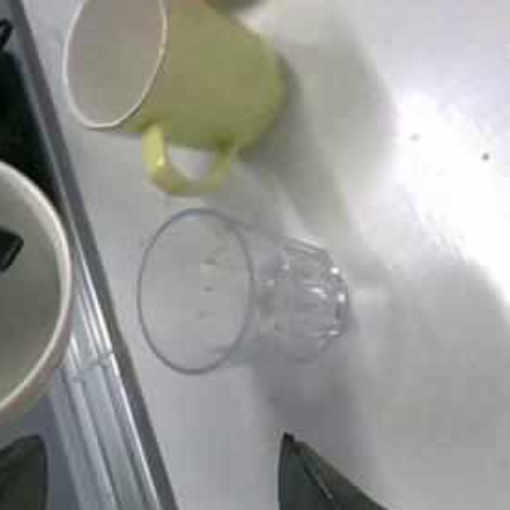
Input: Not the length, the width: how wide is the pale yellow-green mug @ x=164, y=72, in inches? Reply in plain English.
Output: The pale yellow-green mug @ x=164, y=72 has a width of 3.3 inches.
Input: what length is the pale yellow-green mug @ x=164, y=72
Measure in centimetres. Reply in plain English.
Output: Taking its longest dimension, the pale yellow-green mug @ x=164, y=72 measures about 11.9 centimetres.
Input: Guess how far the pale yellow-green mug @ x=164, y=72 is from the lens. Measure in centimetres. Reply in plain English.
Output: In this image, the depth of the pale yellow-green mug @ x=164, y=72 is roughly 35.2 centimetres.
